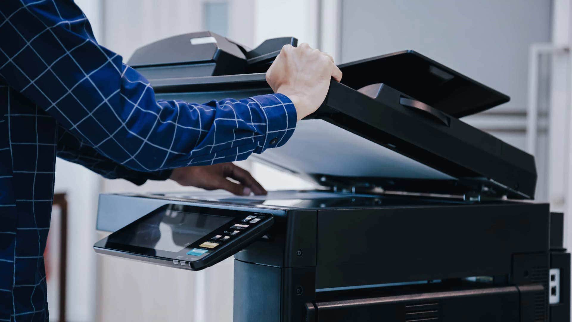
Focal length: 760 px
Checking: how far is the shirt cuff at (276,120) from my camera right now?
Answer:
1.23 metres
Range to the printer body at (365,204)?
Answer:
1.39 metres
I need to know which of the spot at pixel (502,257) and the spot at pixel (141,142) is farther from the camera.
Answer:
the spot at pixel (502,257)
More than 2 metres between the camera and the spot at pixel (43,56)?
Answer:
no
